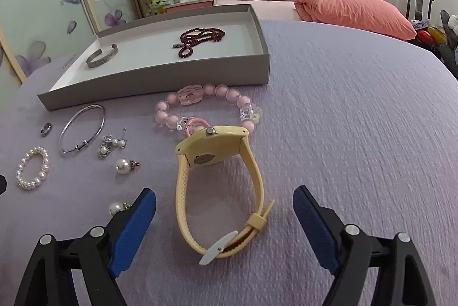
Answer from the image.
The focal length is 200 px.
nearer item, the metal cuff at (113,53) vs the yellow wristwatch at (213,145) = The yellow wristwatch
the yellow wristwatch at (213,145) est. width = 51 millimeters
